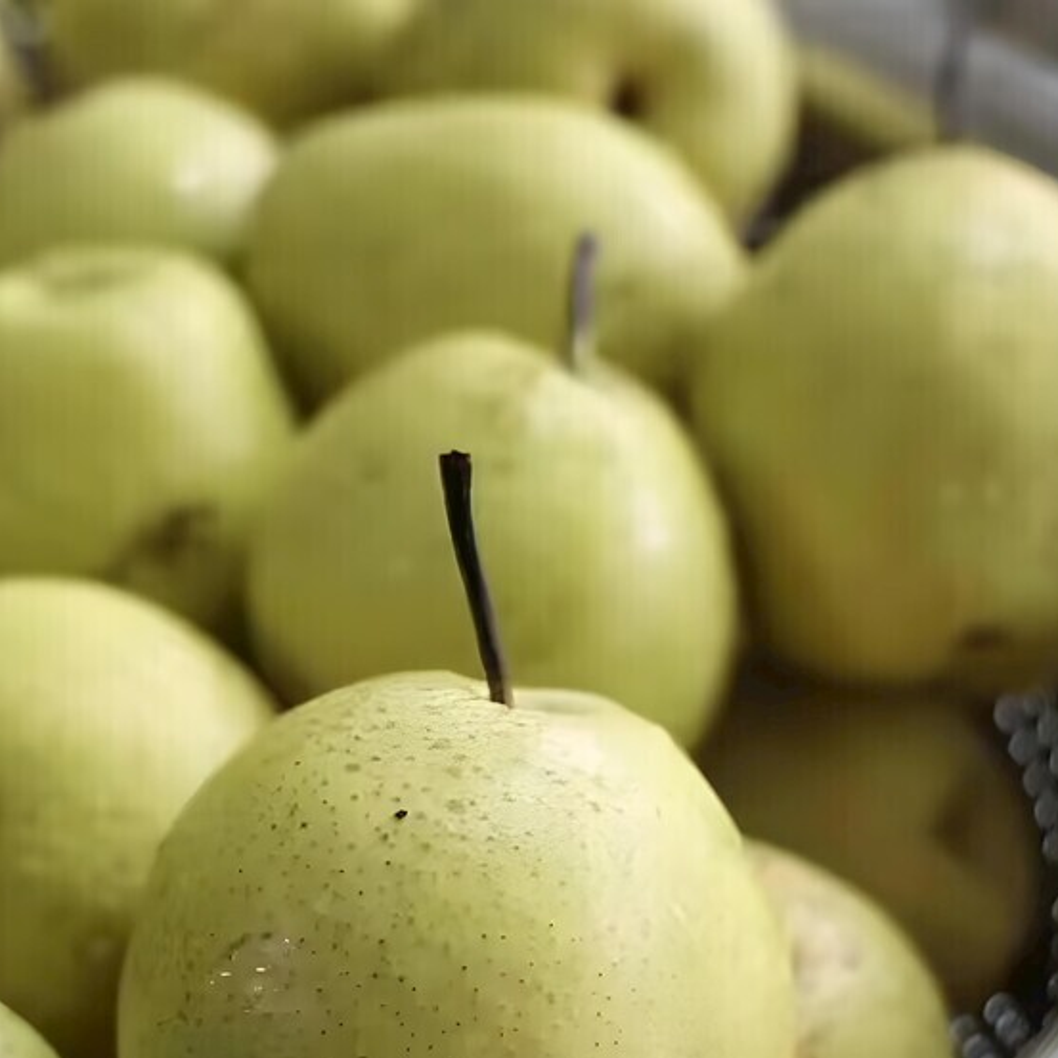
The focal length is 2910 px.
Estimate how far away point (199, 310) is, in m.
0.423
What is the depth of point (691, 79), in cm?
47.7
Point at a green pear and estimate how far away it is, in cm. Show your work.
Pixel: (959, 425)
Endpoints: (959, 683), (965, 148)
Span in the image = √((965 − 959)² + (683 − 148)²) = 535 px
Real span ≈ 7.3 cm
Depth = focal length × real span / span in the image = 2910 × 7.3 / 535 = 39.7 cm
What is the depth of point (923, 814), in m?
0.415
